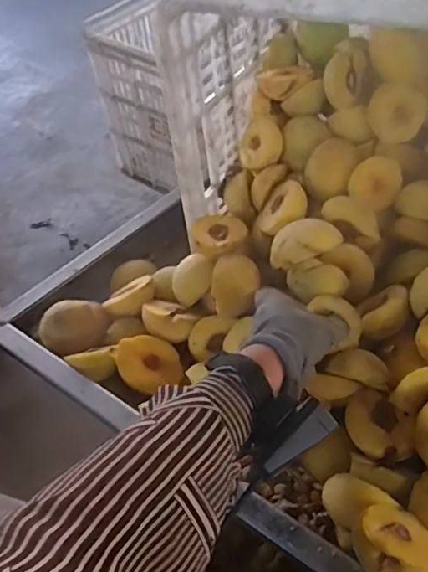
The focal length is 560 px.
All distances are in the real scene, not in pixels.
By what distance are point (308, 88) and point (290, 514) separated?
48.9cm

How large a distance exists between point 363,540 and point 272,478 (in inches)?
5.02

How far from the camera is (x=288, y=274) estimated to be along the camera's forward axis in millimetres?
622

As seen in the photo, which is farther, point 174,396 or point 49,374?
point 49,374

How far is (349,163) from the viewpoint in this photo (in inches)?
25.51

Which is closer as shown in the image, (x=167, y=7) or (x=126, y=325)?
(x=167, y=7)

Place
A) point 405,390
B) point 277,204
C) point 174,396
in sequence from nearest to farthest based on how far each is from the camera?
1. point 174,396
2. point 405,390
3. point 277,204

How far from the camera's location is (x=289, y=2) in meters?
0.486

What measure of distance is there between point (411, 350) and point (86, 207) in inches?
52.32

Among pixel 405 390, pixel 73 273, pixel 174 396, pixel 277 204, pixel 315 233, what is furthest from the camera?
pixel 73 273

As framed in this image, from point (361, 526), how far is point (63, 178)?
1662mm

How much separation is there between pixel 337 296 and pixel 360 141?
0.695 ft

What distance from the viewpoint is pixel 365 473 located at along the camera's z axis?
491mm

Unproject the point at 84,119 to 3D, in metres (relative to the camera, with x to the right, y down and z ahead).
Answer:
(-0.457, -0.583, 2.146)

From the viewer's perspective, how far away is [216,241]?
0.659m

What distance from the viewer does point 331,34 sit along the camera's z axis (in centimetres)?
76.0

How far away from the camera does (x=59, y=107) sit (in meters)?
2.267

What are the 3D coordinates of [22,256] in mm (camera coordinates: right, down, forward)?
(-519, -71, 1596)

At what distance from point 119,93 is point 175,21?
587mm

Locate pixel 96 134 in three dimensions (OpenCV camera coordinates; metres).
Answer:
(-0.395, -0.506, 2.043)

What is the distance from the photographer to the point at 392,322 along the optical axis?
556 millimetres

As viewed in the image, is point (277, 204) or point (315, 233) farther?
point (277, 204)

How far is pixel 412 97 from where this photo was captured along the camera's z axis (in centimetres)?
62.6
